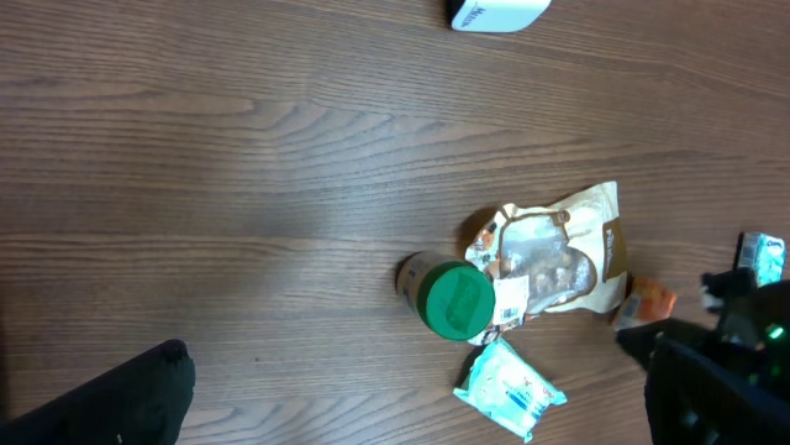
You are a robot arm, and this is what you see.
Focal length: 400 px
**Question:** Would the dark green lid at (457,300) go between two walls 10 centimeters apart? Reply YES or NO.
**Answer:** YES

